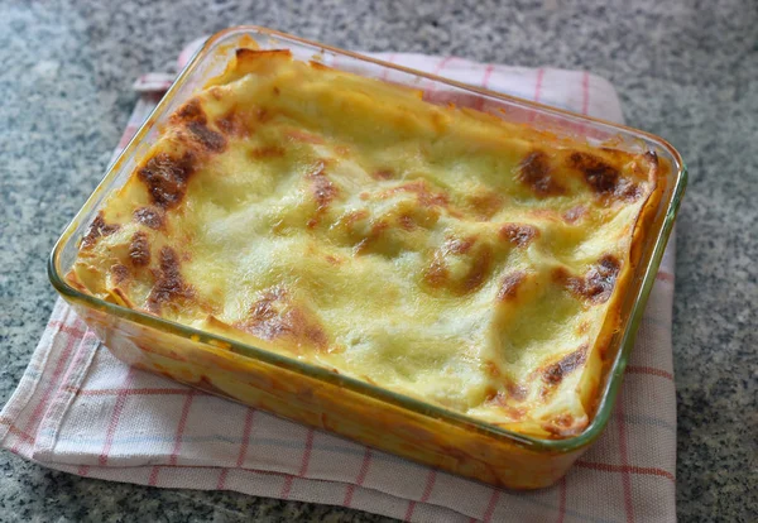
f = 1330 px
At full length, the glass dish rim measures close to 0.230 m.
The estimated length of the melted cheese topping is 0.235 m.
Along its longest axis, the glass baking dish seen at x=341, y=390 measures 0.249 m.
Between the melted cheese topping and the glass baking dish seen at x=341, y=390, the nearer to the camera turns out to be the glass baking dish.
